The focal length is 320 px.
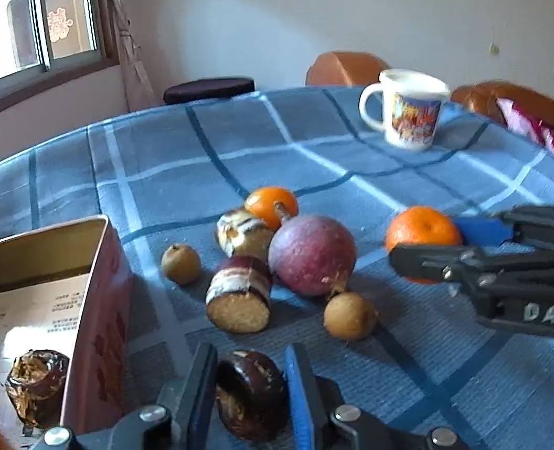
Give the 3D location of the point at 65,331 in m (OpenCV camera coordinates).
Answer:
(-0.130, 0.062, 0.158)

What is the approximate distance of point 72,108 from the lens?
1.422 m

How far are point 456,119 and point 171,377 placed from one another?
0.511m

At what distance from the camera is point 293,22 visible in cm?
202.3

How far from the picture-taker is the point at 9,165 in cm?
28.3

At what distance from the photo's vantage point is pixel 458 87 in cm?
212.8

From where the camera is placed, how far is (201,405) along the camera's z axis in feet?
0.249

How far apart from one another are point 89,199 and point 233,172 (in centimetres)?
14.8

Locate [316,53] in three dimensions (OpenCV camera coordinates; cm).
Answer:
(31.0, -129.4, 215.7)

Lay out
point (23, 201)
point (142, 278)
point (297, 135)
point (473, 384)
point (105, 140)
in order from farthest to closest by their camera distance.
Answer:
1. point (297, 135)
2. point (105, 140)
3. point (23, 201)
4. point (142, 278)
5. point (473, 384)

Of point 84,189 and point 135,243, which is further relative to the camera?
point 84,189

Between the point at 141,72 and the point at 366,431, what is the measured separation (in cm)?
244.8

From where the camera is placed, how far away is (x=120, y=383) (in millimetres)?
131

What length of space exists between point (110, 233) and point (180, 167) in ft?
0.538

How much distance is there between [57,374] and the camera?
4.40 inches

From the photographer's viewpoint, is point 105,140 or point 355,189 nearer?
point 355,189

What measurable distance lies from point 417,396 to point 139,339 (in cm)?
15.2

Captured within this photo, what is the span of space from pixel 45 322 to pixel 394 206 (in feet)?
0.934

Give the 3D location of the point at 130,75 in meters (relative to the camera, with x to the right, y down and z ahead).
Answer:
(-0.999, -1.108, 1.945)

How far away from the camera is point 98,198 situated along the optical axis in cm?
27.7

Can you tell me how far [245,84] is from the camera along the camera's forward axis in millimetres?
1877

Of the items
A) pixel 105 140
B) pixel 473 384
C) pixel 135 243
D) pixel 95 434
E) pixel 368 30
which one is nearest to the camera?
pixel 95 434

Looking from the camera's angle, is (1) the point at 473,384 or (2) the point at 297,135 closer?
(1) the point at 473,384
